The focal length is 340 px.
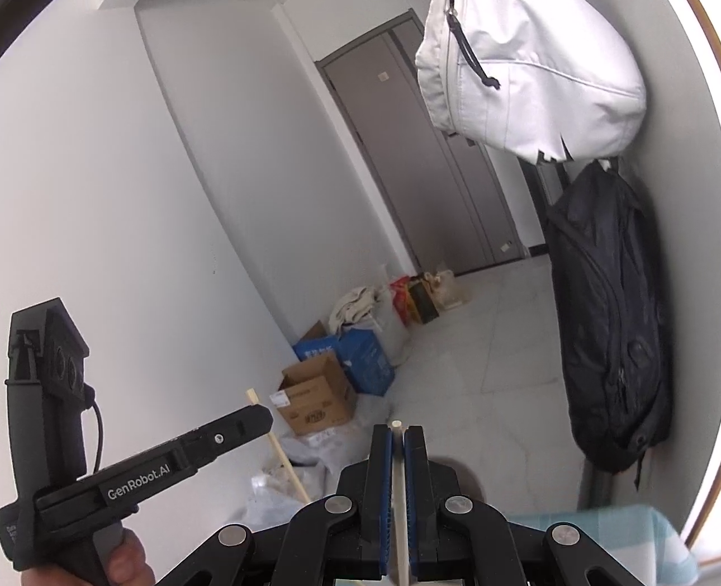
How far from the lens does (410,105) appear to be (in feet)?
7.264

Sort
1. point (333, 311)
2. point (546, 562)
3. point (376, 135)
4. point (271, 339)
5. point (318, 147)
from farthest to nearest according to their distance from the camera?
point (376, 135) → point (318, 147) → point (333, 311) → point (271, 339) → point (546, 562)

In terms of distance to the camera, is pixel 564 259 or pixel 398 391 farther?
pixel 398 391

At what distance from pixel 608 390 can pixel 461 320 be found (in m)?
1.558

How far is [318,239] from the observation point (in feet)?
6.426

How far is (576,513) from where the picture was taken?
0.286 m

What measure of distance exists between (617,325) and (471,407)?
969mm

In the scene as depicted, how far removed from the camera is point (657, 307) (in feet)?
0.988

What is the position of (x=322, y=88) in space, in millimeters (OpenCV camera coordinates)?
(-332, -1603, 2347)

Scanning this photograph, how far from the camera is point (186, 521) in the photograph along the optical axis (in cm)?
86.3

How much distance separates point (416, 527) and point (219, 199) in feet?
5.232

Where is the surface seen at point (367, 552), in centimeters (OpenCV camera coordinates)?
(0.0, 5.6, 6.0)

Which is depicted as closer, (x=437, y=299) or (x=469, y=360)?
(x=469, y=360)

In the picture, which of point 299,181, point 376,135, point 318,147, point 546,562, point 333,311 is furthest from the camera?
point 376,135

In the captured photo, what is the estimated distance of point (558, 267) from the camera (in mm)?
417

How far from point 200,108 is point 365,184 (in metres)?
1.428

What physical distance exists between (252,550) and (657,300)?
45.1cm

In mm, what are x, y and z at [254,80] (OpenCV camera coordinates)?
(-685, -1338, 1788)

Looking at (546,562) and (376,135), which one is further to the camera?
(376,135)

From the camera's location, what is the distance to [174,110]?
1283 mm

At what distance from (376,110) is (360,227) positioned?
3.024 feet

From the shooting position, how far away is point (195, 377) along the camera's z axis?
3.645 feet

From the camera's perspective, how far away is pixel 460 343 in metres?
1.670
